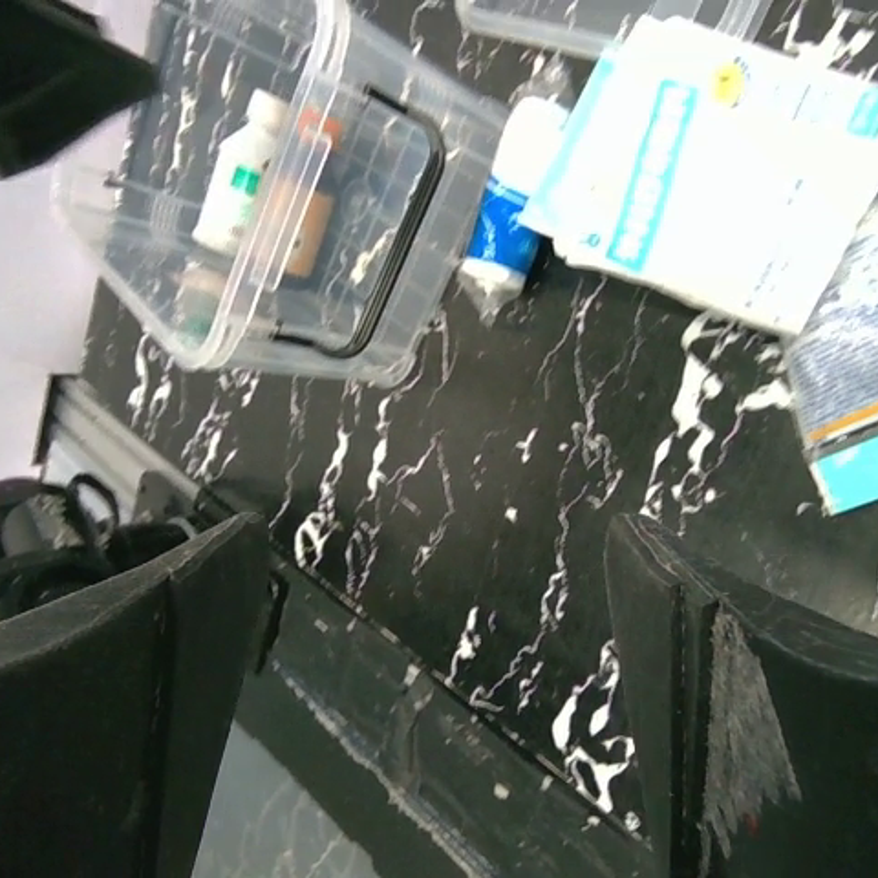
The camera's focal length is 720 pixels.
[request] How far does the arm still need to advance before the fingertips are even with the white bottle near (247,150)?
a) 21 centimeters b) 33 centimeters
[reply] b
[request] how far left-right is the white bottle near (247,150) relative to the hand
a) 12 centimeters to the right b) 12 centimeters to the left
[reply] b
